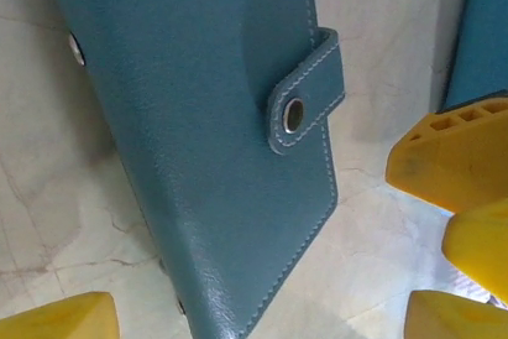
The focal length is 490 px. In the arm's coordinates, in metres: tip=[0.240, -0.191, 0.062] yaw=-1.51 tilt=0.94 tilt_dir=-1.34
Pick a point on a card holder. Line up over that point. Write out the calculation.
Card holder: at (215, 69)
Where the gripper would land: (110, 245)
Offset right in the picture ≈ 0.020 m
Offset up in the picture ≈ 0.043 m
Picture right, in the arm's axes = (cos(yaw), sin(yaw)) = (cos(-1.51), sin(-1.51)) = (0.061, -0.998)
Picture up, in the arm's axes = (-sin(yaw), cos(yaw)) = (0.998, 0.061)
Move = offset right · picture right + offset up · picture up = 0.020 · (0.061, -0.998) + 0.043 · (0.998, 0.061) = (0.044, -0.017) m
Target = tip + move = (0.240, -0.191) + (0.044, -0.017) = (0.284, -0.208) m
Length of the move = √(0.044² + (-0.017)²) = 0.047 m
Lined up already (within 0.02 m)? 0.047 ≥ 0.02, so no
